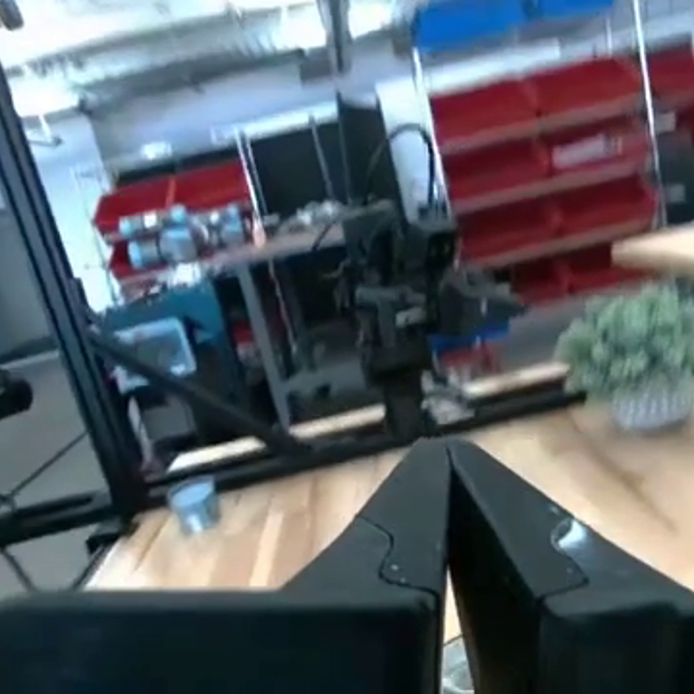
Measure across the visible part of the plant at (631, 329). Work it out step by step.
Actual size ≈ 9.8 cm
Opposite edges: (622, 295), (647, 386)
Apparent size = √((647 - 622)² + (386 - 295)²) = 94 px
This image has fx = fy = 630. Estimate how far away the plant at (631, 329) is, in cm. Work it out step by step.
Distance = focal length · actual size / apparent size = 630 · 9.8 / 94 = 65.7 cm
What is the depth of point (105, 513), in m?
0.761
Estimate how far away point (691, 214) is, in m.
3.096
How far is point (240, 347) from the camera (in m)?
2.718
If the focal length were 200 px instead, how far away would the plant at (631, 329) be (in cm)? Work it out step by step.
Distance = focal length · actual size / apparent size = 200 · 9.8 / 94 = 20.9 cm
